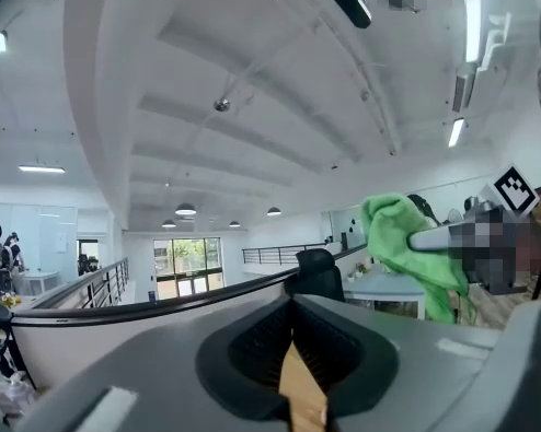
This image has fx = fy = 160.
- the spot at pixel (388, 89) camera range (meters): 2.08
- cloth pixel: (401, 241)
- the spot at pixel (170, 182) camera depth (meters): 4.83
